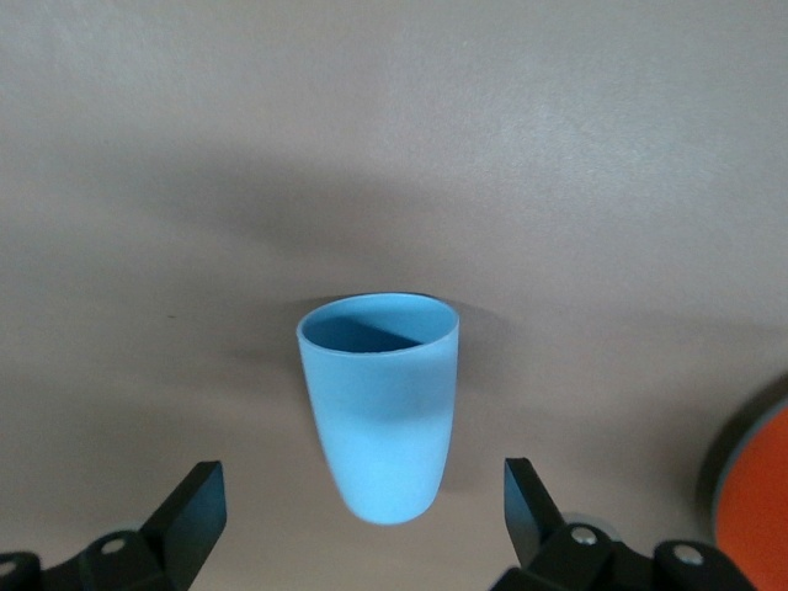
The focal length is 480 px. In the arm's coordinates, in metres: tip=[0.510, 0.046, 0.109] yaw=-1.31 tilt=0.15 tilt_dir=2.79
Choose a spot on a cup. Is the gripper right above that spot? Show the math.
Cup: at (383, 418)
Spot straight below the gripper: (381, 402)
Gap right in the image ≈ 0.001 m
Gap up in the image ≈ -0.009 m
Image right, in the arm's axes = (cos(yaw), sin(yaw)) = (cos(-1.31), sin(-1.31)) = (0.258, -0.966)
Image up, in the arm's axes = (-sin(yaw), cos(yaw)) = (0.966, 0.258)
Move = gap right * image right + gap up * image up = 0.001 * (0.258, -0.966) + (-0.009) * (0.966, 0.258) = (-0.008, -0.003) m
New position = tip + move = (0.510, 0.046) + (-0.008, -0.003) = (0.502, 0.043) m
Distance to move = sqrt((-0.008)^2 + (-0.003)^2) = 0.009 m
Lined up (within 0.02 m)? 0.009 < 0.02, so yes
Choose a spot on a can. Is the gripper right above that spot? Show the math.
Can: at (755, 500)
Spot straight below the gripper: (381, 402)
Gap right in the image ≈ 0.188 m
Gap up in the image ≈ -0.063 m
Image right, in the arm's axes = (cos(yaw), sin(yaw)) = (cos(-1.31), sin(-1.31)) = (0.258, -0.966)
Image up, in the arm's axes = (-sin(yaw), cos(yaw)) = (0.966, 0.258)
Move = gap right * image right + gap up * image up = 0.188 * (0.258, -0.966) + (-0.063) * (0.966, 0.258) = (-0.012, -0.198) m
New position = tip + move = (0.510, 0.046) + (-0.012, -0.198) = (0.498, -0.152) m
Distance to move = sqrt((-0.012)^2 + (-0.198)^2) = 0.198 m
Lined up (within 0.02 m)? 0.198 >= 0.02, so no
